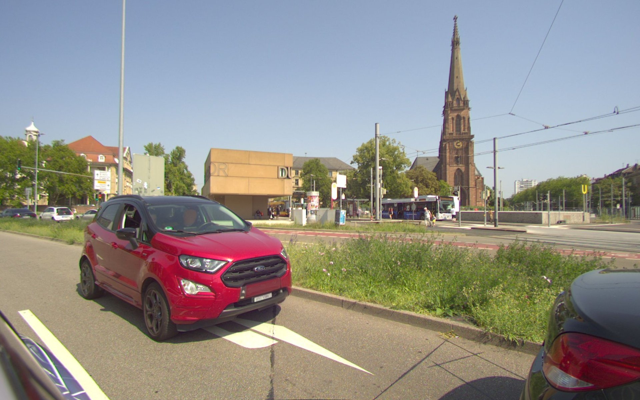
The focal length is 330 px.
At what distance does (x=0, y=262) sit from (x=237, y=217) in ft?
27.7

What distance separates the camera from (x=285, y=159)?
125 ft

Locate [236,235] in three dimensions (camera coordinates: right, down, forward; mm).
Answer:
(-961, 438, 4086)

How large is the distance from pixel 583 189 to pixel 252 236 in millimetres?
47110

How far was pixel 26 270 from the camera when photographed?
7.84 meters

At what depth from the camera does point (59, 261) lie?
9113 mm

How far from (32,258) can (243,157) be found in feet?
90.2

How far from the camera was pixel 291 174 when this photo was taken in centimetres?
3861

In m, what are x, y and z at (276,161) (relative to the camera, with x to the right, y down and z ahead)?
(-4.34, -4.09, 37.77)

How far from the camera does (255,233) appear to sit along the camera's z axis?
14.5ft

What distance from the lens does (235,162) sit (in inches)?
1420

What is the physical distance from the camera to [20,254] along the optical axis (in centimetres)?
1055

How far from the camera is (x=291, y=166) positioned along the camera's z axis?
38.4 meters

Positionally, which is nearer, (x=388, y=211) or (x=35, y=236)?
(x=35, y=236)

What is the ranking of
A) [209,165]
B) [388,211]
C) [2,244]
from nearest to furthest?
1. [2,244]
2. [209,165]
3. [388,211]

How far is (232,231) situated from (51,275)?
5.65 meters

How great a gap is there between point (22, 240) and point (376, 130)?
20365 millimetres

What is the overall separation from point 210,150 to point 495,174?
27.1m

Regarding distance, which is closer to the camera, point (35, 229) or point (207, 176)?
point (35, 229)

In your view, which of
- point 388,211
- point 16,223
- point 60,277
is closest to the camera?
point 60,277

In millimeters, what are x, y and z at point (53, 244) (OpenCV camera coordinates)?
(-10754, 1815, 13696)

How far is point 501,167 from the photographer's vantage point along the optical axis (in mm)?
27146

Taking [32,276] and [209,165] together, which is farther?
[209,165]
